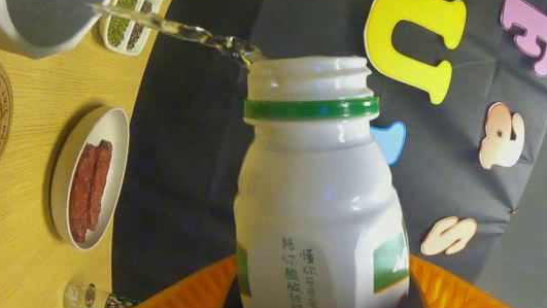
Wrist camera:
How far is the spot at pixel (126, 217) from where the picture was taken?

764 mm

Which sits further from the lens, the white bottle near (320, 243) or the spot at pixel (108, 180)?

the spot at pixel (108, 180)

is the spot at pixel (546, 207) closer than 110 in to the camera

yes

